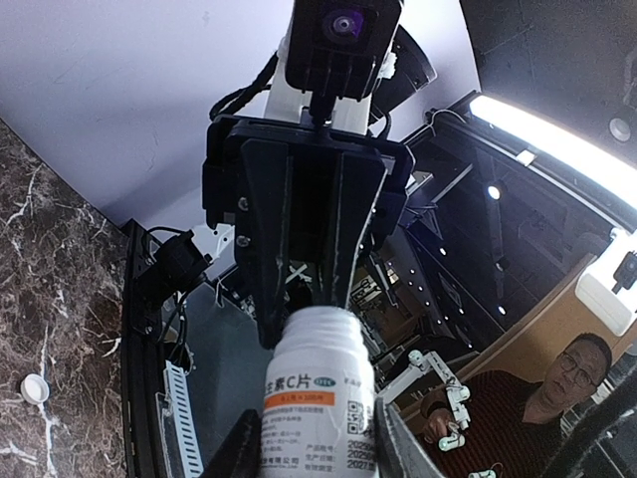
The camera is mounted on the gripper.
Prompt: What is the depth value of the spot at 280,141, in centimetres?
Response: About 14.0 centimetres.

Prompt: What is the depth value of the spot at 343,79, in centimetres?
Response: About 12.0 centimetres.

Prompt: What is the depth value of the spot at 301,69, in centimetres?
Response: About 11.8 centimetres.

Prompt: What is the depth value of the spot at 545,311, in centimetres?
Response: About 217.1 centimetres.

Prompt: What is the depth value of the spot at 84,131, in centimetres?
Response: About 54.1 centimetres.

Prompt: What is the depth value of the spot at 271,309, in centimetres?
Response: About 10.9 centimetres.

